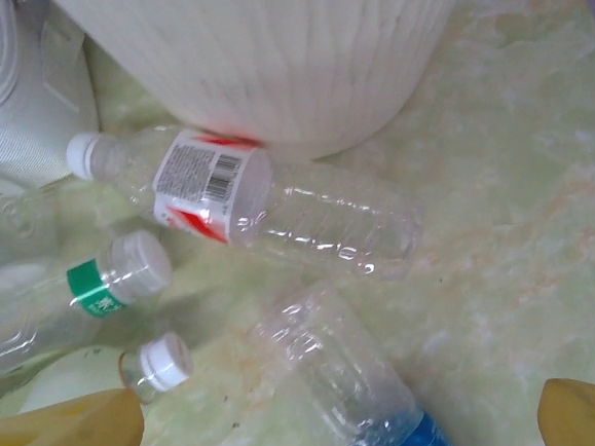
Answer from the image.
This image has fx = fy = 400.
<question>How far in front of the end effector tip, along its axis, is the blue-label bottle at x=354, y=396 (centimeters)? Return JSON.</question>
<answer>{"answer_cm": 11.6}</answer>
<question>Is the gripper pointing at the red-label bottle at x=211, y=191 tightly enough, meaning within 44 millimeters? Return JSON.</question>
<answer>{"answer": false}</answer>
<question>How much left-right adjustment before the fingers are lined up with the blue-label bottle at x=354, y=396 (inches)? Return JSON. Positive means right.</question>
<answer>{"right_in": 0.5}</answer>
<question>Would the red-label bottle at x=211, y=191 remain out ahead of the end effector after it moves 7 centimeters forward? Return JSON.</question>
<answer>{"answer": true}</answer>
